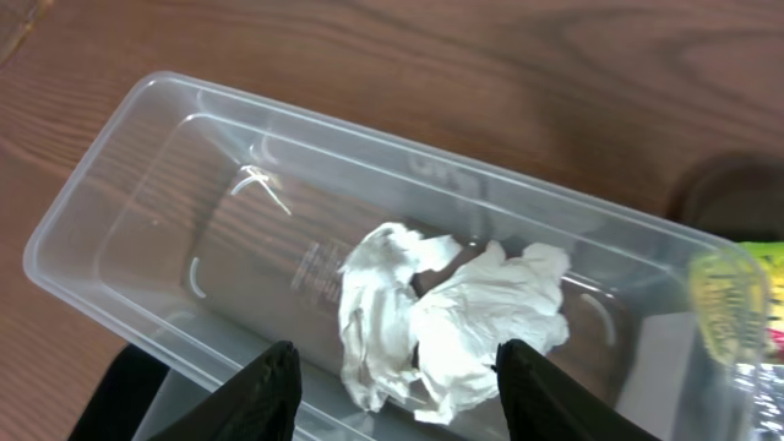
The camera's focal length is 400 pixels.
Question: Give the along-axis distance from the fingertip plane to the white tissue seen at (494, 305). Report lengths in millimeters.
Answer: Roughly 110 mm.

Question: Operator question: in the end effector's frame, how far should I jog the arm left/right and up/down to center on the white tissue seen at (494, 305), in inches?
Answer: You'd move 2.2 in right and 2.7 in down.

